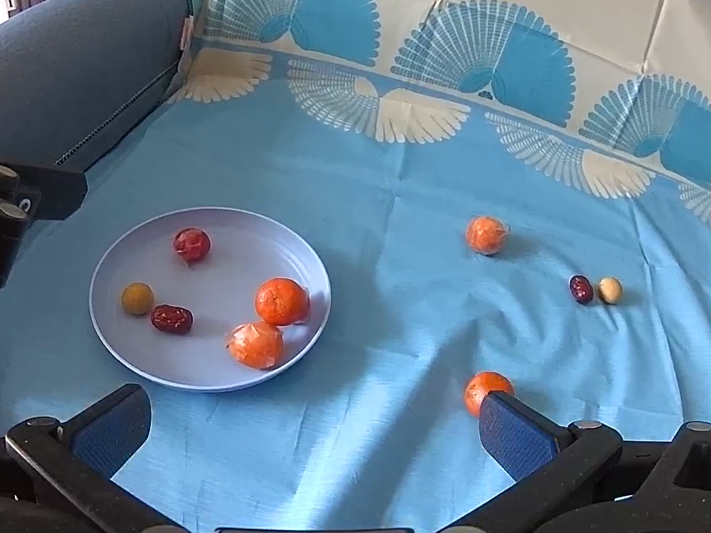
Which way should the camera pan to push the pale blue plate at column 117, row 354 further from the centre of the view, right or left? Right
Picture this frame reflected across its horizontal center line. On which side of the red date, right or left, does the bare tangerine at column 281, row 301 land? Right
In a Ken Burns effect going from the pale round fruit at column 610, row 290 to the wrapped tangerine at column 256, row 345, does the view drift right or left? Left
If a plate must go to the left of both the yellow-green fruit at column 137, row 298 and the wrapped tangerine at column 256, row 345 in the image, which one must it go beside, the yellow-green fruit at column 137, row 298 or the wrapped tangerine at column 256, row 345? The yellow-green fruit
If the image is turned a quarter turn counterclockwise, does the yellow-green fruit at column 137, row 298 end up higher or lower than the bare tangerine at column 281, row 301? Lower
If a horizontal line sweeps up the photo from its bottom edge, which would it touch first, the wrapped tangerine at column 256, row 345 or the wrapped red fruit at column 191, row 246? The wrapped tangerine
